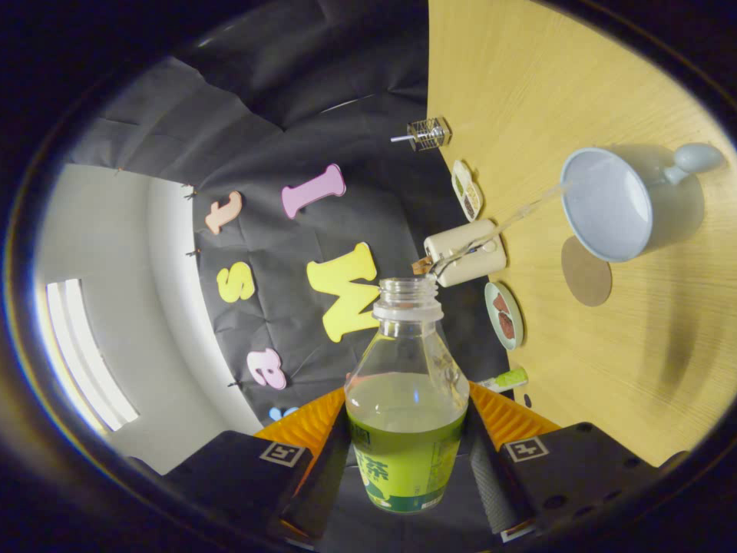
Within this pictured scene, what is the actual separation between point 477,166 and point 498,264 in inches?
11.64

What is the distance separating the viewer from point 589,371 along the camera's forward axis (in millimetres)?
253

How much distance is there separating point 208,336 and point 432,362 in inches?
60.48

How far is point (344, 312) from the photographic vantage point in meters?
0.93

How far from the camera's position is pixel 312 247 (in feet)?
3.14

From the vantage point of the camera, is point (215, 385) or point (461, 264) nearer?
point (461, 264)

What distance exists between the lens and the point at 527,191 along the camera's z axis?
1.186 ft

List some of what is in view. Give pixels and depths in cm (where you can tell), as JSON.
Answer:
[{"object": "table", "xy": [523, 69]}, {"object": "light blue cup", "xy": [619, 203]}, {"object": "cream box", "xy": [466, 253], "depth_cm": 51.0}, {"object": "bottle", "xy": [407, 399], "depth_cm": 8.9}, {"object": "round brown coaster", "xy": [589, 276], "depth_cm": 24.7}]

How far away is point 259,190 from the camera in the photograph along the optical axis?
1.02 m

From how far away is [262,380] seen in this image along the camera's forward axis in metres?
1.08

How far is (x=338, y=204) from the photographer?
0.91 m

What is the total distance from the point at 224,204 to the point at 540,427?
1.44m

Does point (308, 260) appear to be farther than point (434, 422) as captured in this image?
Yes

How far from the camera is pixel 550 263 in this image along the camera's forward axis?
365mm

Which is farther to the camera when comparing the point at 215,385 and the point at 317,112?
the point at 215,385

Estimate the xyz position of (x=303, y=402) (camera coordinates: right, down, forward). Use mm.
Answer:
(-335, 674, 1007)

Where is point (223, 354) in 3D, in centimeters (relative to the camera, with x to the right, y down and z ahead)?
(-83.9, 48.4, 115.1)

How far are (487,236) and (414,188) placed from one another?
43.4 centimetres
